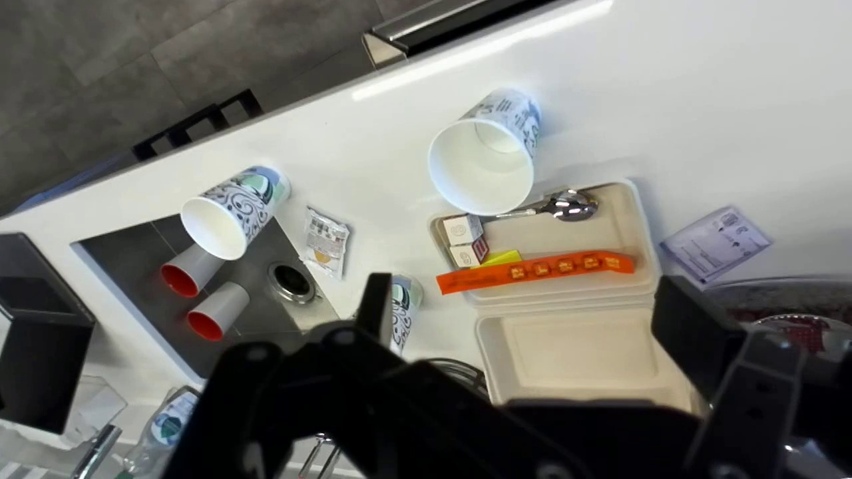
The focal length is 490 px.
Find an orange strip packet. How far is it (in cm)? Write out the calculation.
Pixel: (546, 269)
Edge pixels: (437, 281), (636, 259)
Span in pixels = √((636 − 437)² + (281 − 259)²) = 200 px
Real span ≈ 22.4 cm
Depth = focal length × real span / span in pixels = 490 × 22.4 / 200 = 54.9 cm
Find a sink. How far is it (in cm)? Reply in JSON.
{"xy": [134, 246], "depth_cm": 100.9}
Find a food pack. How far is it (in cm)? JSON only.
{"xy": [578, 350], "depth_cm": 60.2}
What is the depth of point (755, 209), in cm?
44.4
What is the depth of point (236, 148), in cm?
63.1
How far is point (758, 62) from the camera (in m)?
0.377
